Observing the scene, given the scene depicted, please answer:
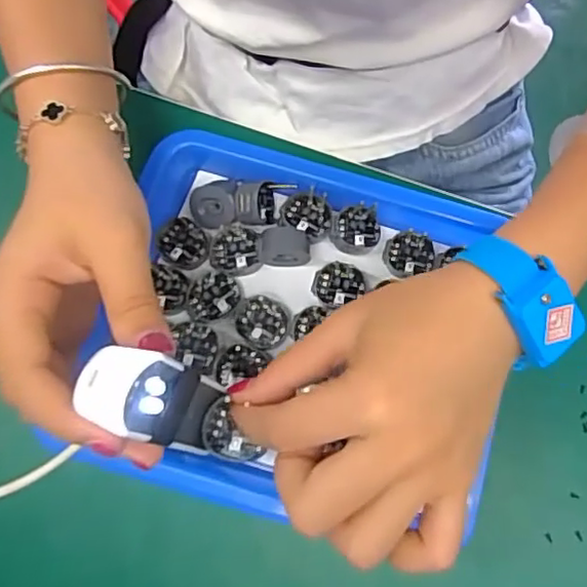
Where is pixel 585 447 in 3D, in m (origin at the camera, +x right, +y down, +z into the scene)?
(0.158, 0.082, 0.330)

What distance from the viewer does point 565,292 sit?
0.238 metres

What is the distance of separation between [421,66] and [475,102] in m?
0.058

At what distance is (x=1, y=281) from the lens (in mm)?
264

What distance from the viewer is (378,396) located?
0.226m

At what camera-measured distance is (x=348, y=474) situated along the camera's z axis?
0.759 ft

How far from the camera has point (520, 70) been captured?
39.6cm

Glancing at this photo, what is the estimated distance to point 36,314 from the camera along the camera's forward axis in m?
0.259

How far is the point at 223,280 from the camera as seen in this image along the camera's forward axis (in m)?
0.359

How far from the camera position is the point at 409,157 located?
0.420 meters

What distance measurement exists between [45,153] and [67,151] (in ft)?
0.034

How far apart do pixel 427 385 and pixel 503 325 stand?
0.137 feet

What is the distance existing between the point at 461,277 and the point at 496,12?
0.646ft

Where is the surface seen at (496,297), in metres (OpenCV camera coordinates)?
(0.082, 0.001, 0.244)

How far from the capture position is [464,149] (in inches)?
16.76

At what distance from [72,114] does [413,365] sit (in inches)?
7.46

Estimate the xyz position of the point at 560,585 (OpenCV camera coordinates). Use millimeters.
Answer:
(136, 143, 321)
